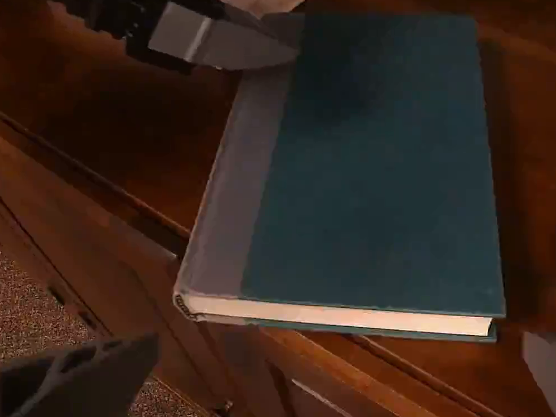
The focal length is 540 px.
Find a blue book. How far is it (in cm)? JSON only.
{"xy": [347, 215], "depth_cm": 28.7}
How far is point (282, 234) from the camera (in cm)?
28.1
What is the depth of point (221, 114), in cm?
38.5
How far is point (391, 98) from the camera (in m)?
0.343
